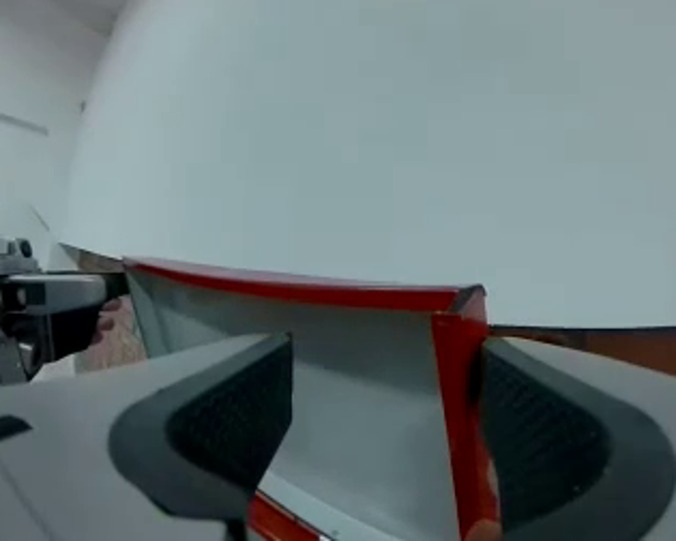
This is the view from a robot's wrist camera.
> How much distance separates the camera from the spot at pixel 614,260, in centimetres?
Maybe 15 cm.
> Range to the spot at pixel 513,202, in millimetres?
Roughly 185 mm from the viewpoint.
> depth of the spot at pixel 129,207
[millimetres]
It's about 699 mm away.
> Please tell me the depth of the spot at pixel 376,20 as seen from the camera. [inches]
10 in.
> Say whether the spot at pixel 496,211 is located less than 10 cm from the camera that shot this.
no
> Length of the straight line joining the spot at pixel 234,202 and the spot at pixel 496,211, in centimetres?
Around 31 cm, point to point.
